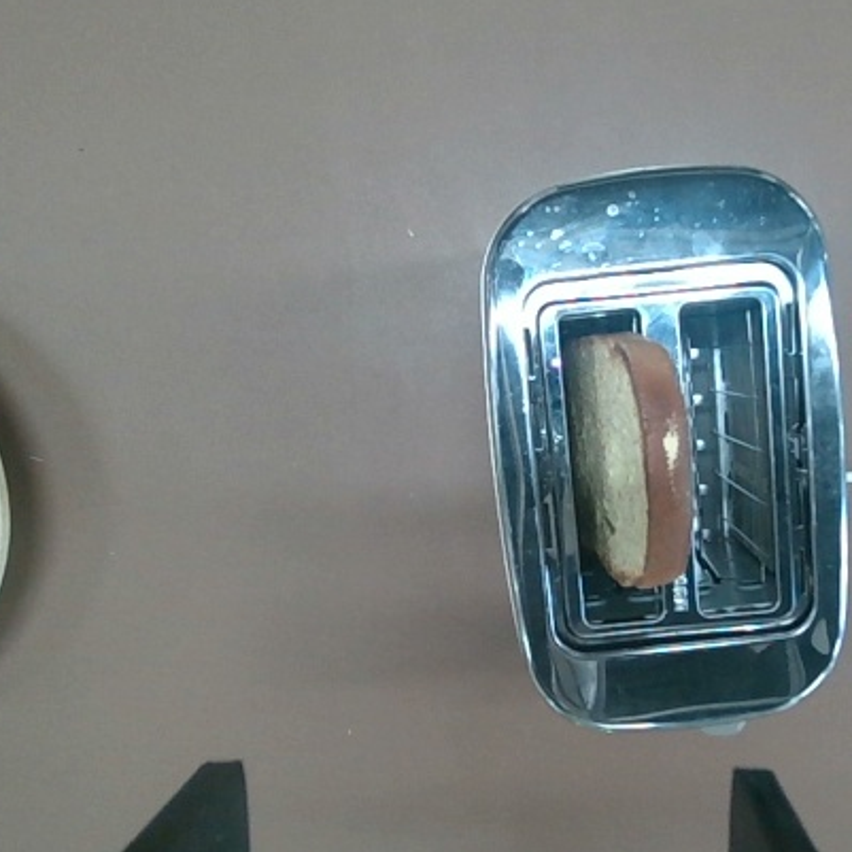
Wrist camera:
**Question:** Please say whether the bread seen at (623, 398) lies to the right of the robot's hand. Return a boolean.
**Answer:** True

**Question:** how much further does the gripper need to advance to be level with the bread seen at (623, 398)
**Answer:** I'd say 0.168 m.

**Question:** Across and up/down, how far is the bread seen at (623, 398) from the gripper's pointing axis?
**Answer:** Shift 0.041 m right and 0.076 m up.

